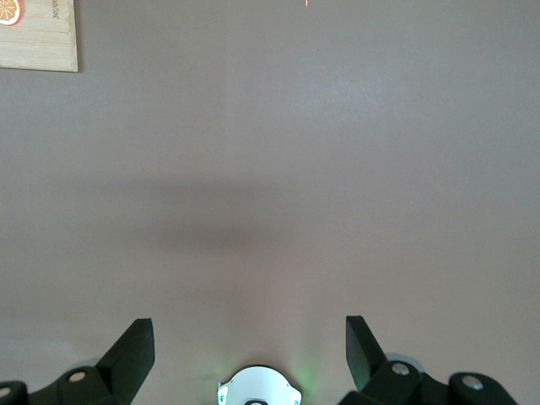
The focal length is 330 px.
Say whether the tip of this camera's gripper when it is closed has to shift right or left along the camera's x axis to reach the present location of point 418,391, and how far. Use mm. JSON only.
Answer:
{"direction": "right", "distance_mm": 54}

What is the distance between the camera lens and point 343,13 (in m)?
0.570

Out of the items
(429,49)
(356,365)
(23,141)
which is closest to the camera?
(356,365)

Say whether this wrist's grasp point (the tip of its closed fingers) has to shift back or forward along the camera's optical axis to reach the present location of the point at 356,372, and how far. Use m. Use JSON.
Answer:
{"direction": "back", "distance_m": 0.034}

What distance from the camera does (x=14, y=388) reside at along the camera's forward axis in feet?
0.320

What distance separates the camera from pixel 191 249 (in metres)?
0.679

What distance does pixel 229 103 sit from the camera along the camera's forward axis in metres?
0.612

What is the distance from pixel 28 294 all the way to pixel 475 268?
0.962 metres

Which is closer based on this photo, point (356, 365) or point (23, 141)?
point (356, 365)

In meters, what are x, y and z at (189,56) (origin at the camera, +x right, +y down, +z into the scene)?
(-0.152, -0.272, 0.597)

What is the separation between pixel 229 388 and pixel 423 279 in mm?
483

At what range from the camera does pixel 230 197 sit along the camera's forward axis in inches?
25.63

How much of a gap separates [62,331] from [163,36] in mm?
673

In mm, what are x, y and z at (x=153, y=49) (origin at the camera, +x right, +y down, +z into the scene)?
(-218, -285, 597)

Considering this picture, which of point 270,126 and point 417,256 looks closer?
point 270,126

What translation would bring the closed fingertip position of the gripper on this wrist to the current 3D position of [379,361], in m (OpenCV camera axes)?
(0.048, -0.004, -0.050)

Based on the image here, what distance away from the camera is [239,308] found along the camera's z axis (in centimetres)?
70.4

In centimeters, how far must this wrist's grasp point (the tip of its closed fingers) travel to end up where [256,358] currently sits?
63.5

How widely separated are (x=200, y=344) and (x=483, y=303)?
61.3 centimetres

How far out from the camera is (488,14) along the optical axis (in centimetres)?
56.1

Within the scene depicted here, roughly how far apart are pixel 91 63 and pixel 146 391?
28.55 inches

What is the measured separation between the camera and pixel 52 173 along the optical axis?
2.152 feet

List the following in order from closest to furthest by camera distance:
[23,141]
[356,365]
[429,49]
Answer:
[356,365] → [429,49] → [23,141]

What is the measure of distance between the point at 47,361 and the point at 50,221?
13.61 inches

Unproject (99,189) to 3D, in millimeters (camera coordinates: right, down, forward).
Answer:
(-351, -29, 660)

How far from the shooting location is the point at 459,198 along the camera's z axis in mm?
631

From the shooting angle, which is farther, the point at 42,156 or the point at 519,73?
the point at 42,156
